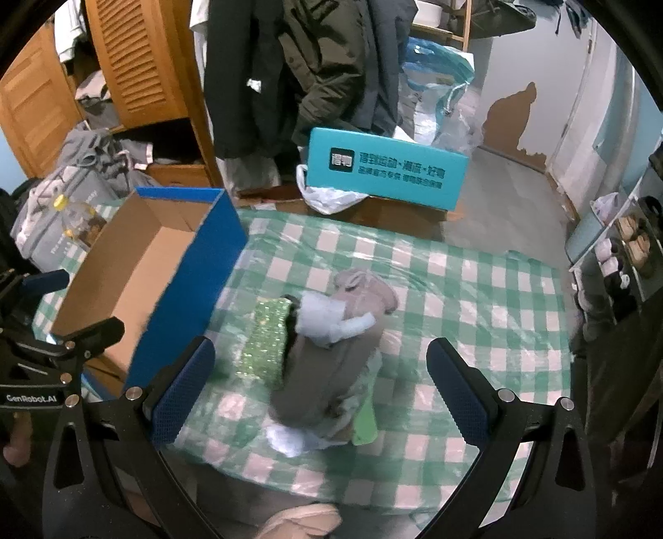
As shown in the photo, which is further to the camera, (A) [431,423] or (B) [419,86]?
(B) [419,86]

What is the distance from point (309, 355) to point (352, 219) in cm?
43.2

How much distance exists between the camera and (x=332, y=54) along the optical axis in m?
0.362

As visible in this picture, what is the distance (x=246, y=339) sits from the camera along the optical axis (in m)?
0.322

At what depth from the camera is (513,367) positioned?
28.7 cm

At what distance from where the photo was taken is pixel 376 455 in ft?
0.790

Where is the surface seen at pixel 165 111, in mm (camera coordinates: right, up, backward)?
(-509, 515, -608)

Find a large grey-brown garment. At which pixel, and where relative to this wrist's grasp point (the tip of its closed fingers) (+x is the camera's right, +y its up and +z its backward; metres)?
[327, 373], offset (0.005, -0.066, -0.104)

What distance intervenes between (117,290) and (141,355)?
253 mm

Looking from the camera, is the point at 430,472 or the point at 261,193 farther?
the point at 261,193

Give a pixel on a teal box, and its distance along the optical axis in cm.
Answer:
(386,171), 50.1 cm

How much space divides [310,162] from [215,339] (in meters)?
0.406

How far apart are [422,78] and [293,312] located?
0.526 metres

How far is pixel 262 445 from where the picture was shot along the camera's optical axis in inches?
9.69

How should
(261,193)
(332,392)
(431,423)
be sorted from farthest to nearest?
(261,193) → (431,423) → (332,392)

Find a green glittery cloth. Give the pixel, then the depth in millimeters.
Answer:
[266, 343], 282 millimeters

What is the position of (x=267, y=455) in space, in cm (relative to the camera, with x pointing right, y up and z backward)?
(-6.4, -22.0, -23.8)

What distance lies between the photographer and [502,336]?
316 millimetres

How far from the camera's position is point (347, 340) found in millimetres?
258

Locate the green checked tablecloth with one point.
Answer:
(476,291)

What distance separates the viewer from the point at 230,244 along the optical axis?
35.7 centimetres
